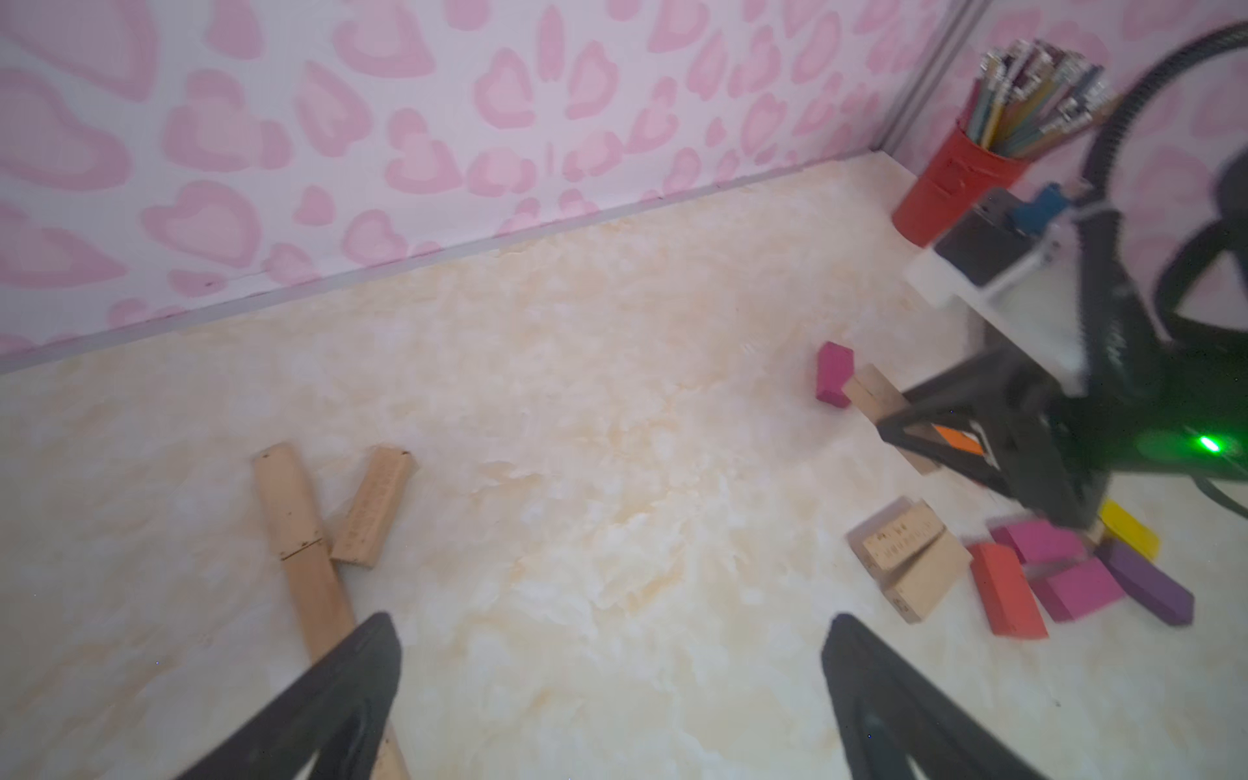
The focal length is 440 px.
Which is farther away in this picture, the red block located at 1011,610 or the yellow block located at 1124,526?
The yellow block.
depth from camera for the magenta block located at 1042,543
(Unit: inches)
13.5 inches.
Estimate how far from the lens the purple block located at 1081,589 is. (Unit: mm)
327 millimeters.
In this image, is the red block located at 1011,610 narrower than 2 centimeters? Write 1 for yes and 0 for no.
0
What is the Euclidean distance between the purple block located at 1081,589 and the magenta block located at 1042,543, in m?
0.034 meters.
